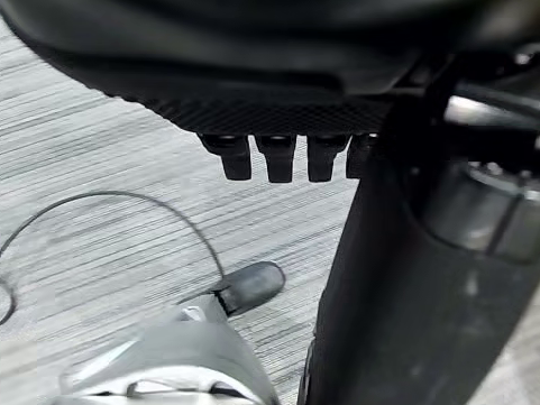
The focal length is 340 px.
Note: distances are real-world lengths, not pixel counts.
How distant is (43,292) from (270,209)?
1.307 ft

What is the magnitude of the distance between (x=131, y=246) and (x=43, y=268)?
14.3 centimetres

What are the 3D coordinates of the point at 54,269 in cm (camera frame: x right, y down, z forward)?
(-35.5, 11.4, 59.9)

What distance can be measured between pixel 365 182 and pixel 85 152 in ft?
2.179

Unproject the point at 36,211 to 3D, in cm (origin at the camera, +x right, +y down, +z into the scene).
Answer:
(-38.7, 1.7, 61.3)

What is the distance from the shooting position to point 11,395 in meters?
0.568

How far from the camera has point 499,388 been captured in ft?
1.897

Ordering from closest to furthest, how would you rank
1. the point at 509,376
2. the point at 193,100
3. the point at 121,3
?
1. the point at 121,3
2. the point at 193,100
3. the point at 509,376

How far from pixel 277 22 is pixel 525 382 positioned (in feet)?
2.668

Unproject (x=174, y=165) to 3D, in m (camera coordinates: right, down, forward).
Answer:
(-0.166, -0.064, 0.631)

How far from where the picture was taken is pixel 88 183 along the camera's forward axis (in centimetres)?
62.3

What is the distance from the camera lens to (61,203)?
2.022 feet

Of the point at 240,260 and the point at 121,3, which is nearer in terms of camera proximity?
the point at 121,3

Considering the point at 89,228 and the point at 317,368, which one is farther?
the point at 89,228

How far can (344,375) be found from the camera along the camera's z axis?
0.226ft

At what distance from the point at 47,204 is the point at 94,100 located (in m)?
0.197

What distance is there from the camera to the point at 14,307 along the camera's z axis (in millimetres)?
588

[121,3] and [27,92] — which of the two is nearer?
[121,3]

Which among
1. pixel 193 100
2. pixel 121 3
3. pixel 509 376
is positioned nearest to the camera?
pixel 121 3

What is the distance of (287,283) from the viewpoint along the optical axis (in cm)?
60.2

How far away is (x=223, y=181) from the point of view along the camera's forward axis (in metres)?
0.627

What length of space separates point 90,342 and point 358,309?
644 millimetres

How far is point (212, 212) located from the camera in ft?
2.030
